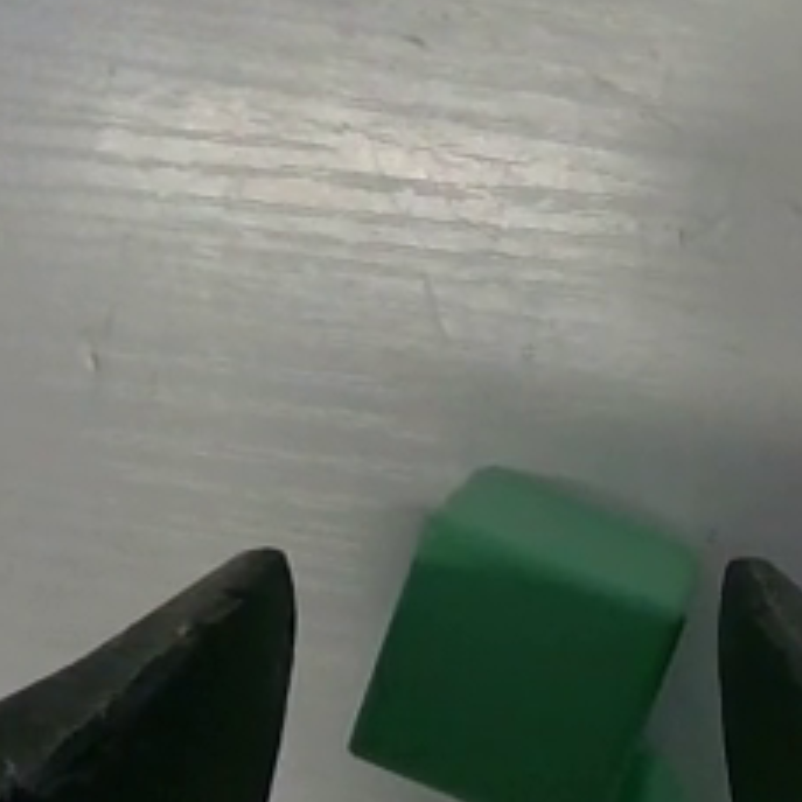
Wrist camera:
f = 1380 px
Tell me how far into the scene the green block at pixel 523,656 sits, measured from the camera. Around 145 millimetres
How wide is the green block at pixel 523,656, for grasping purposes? Around 28 millimetres
